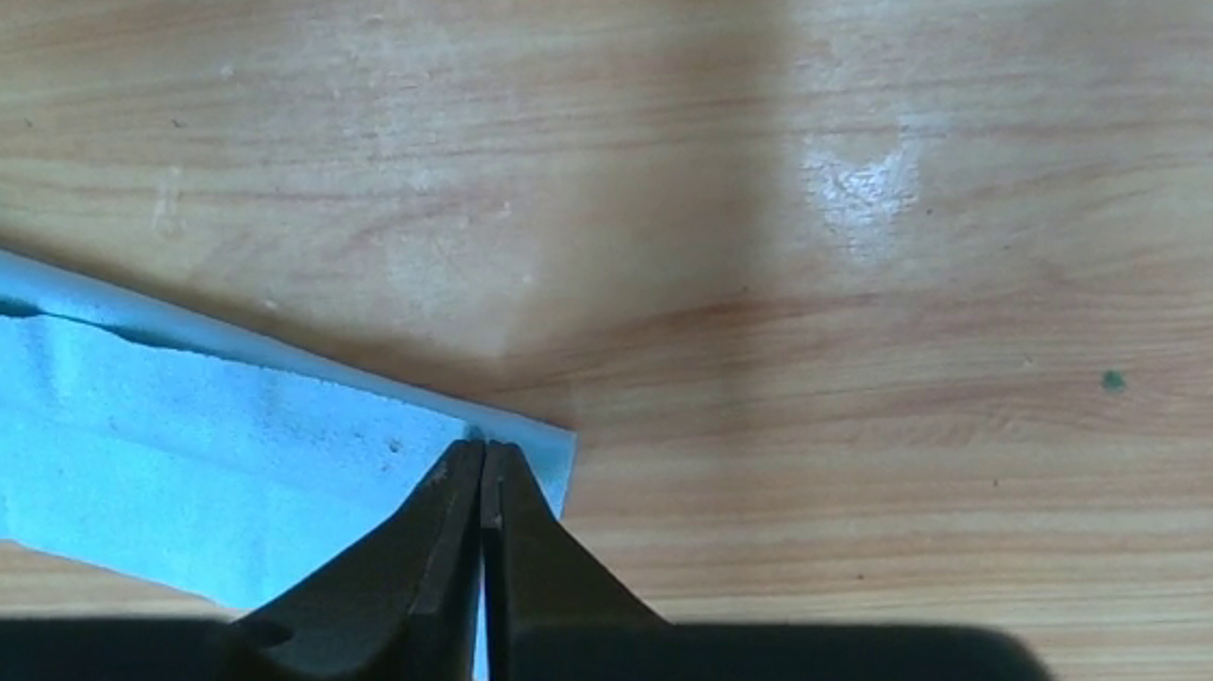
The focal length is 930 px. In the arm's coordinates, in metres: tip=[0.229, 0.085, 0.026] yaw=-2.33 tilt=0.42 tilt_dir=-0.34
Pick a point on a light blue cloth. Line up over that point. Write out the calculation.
Light blue cloth: at (121, 434)
Where the gripper would land: (499, 425)
Gap right in the image ~ -0.068 m
Gap up in the image ~ -0.005 m
Image right, in the arm's axes = (cos(yaw), sin(yaw)) = (cos(-2.33), sin(-2.33)) = (-0.688, -0.725)
Image up, in the arm's axes = (-sin(yaw), cos(yaw)) = (0.725, -0.688)
Move = gap right * image right + gap up * image up = -0.068 * (-0.688, -0.725) + (-0.005) * (0.725, -0.688) = (0.043, 0.053) m
New position = tip + move = (0.229, 0.085) + (0.043, 0.053) = (0.272, 0.138) m
Length of the move = sqrt(0.043**2 + 0.053**2) = 0.068 m
Lined up to begin with (within 0.02 m)? 0.068 >= 0.02, so no
